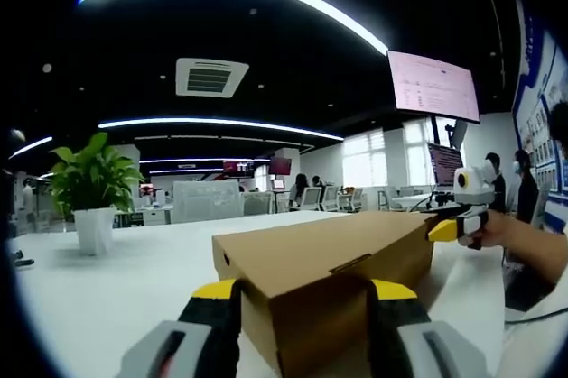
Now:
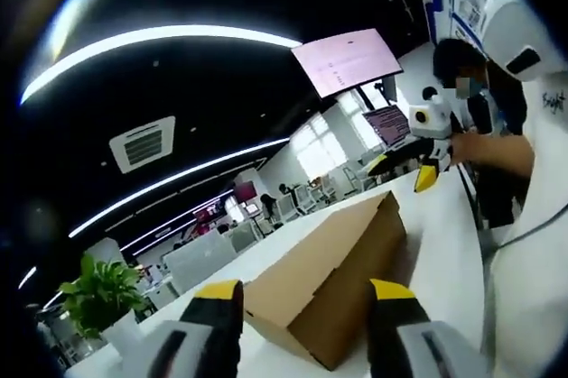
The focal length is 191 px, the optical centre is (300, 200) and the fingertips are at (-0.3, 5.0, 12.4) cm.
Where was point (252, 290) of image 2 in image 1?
[245, 239]
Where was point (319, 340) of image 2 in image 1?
[294, 342]
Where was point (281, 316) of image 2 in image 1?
[268, 283]
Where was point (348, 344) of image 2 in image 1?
[322, 361]
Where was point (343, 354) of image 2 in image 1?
[308, 372]
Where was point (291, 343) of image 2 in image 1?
[262, 328]
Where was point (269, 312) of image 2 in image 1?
[254, 268]
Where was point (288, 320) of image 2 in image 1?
[276, 292]
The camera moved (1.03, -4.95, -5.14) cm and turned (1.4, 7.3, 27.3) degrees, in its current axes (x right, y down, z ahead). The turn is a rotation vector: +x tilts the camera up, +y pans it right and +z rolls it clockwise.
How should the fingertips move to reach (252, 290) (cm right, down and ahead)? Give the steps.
In image 1: (245, 239)
Lens distortion: too large to triangulate
Estimated depth ≈ 24.2 cm
Right of the camera ≈ -6.8 cm
Down from the camera ≈ 12.8 cm
Offset = (right, down, depth) - fingertips = (-6.8, 12.8, 24.2) - (-0.3, 5.0, 12.4) = (-6.5, 7.8, 11.8) cm
Would closing now pinch that exact spot? no
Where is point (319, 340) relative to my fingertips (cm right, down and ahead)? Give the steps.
In image 1: (294, 342)
Lens distortion: too large to triangulate
Estimated depth ≈ 14.7 cm
Right of the camera ≈ 1.8 cm
Down from the camera ≈ 13.5 cm
Offset = (right, down, depth) - fingertips = (1.8, 13.5, 14.7) - (-0.3, 5.0, 12.4) = (2.1, 8.5, 2.3) cm
Would closing now pinch that exact spot? no
